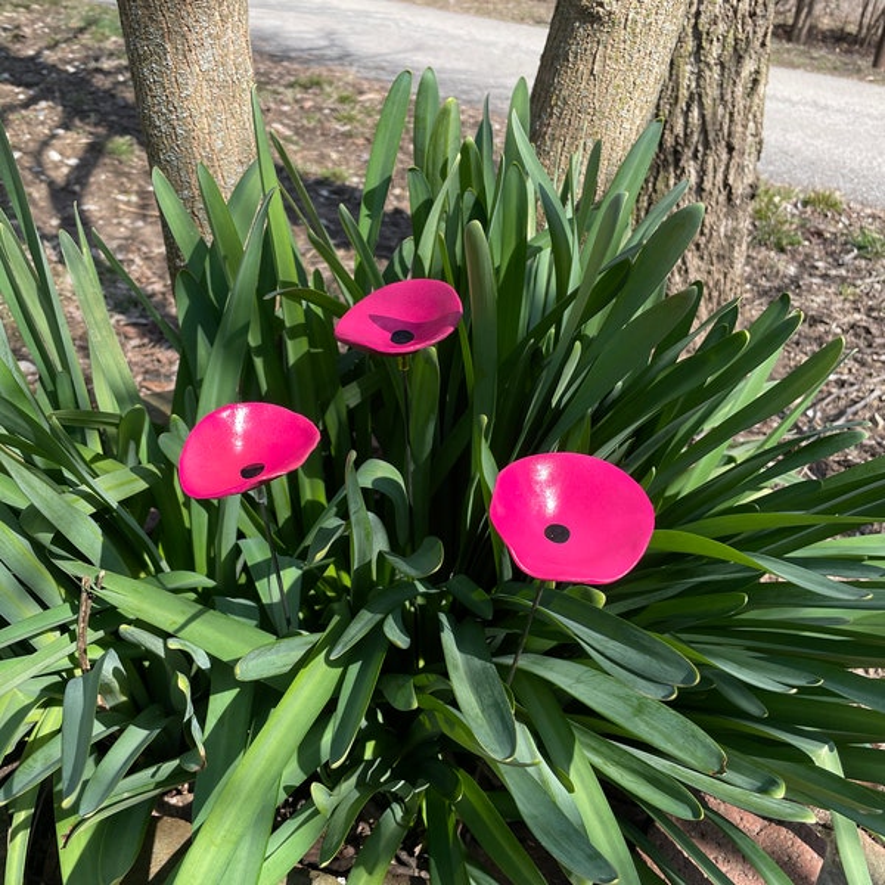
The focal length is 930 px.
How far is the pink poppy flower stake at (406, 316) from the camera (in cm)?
113.9
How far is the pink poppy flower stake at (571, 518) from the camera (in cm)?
91.2
